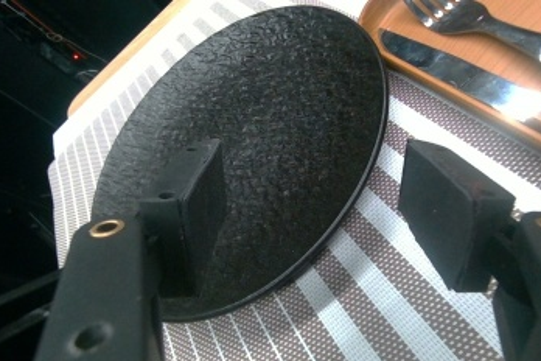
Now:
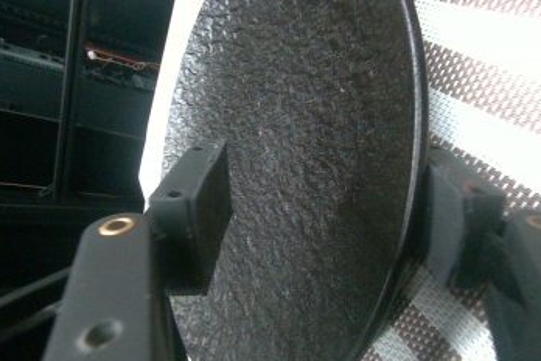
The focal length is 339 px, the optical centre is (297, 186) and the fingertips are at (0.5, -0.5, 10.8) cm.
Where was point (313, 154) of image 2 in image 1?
[290, 150]
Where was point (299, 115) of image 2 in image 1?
[285, 126]
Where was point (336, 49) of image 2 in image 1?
[330, 95]
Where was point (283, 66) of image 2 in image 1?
[282, 92]
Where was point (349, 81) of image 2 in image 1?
[333, 115]
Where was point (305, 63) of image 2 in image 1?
[301, 96]
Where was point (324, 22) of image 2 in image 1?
[325, 78]
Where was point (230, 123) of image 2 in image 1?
[215, 116]
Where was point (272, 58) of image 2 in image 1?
[274, 85]
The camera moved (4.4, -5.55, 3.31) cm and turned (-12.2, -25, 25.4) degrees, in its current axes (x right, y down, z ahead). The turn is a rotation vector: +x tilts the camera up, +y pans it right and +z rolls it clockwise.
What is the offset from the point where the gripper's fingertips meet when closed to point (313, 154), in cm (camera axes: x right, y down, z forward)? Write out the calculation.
In image 1: (290, 150)
Lens distortion: small
With the camera's turn undone = (290, 150) rotated by (12.2, 25, -25.4) degrees = (410, 41)
Parallax in y = 41 − 154 = -113 px
Pixels from centre = 41 − 186 = -145 px
Depth = (focal length × move down − pixels from centre × move ahead) / parallax = (339 × (-5.55) − (-145) × 3.31) / (-113) = (-1881.45 − (-479.95)) / (-113) = -1401.5 / (-113) = 12.4 cm
Right of the camera = (x − centre x) × depth / focal length = (313 − 297) × 12.4 / 339 = 0.6 cm
Down from the camera = (y − centre y) × depth / focal length = (154 − 186) × 12.4 / 339 = -1.2 cm
From the fingertips = (right, down, depth) − fingertips = (0.6, -1.2, 12.4) − (0.5, -0.5, 10.8) = (0.1, -0.7, 1.6) cm
Would the fingertips close on that exact spot? no
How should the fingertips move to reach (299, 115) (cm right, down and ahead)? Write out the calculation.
In image 1: (285, 126)
Lens distortion: small
With the camera's turn undone = (285, 126) rotated by (12.2, 25, -25.4) degrees = (393, 19)
Parallax in y = 19 − 115 = -96 px
Pixels from centre = 19 − 186 = -167 px
Depth = (focal length × move down − pixels from centre × move ahead) / parallax = (339 × (-5.55) − (-167) × 3.31) / (-96) = (-1881.45 − (-552.77)) / (-96) = -1328.68 / (-96) = 13.8 cm
Right of the camera = (x − centre x) × depth / focal length = (299 − 297) × 13.8 / 339 = 0.1 cm
Down from the camera = (y − centre y) × depth / focal length = (115 − 186) × 13.8 / 339 = -2.9 cm
From the fingertips = (right, down, depth) − fingertips = (0.1, -2.9, 13.8) − (0.5, -0.5, 10.8) = (-0.4, -2.4, 3.0) cm
Would the fingertips close on that exact spot? no
